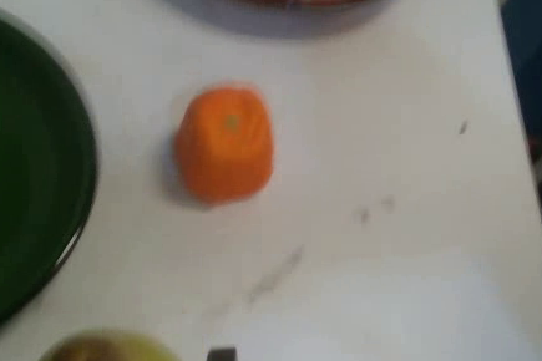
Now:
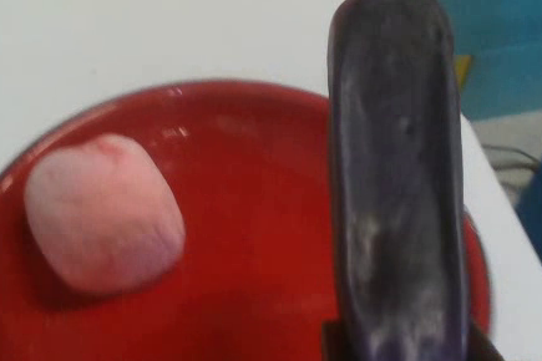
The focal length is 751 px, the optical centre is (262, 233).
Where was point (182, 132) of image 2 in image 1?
out of view
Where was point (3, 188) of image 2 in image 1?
out of view
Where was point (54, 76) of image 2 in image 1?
out of view
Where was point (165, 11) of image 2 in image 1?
out of view
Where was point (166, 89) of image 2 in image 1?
out of view
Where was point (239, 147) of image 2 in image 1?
out of view
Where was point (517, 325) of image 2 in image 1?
out of view
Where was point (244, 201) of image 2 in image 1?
out of view
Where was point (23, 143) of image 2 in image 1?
out of view
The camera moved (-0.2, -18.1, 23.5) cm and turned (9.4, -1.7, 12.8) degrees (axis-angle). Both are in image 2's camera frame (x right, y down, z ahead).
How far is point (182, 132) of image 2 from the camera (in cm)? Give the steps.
In image 1: out of view, so can't triangulate
Depth by eye ≈ 41.5 cm
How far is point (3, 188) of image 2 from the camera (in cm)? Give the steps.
In image 1: out of view, so can't triangulate
Depth by eye ≈ 35.6 cm
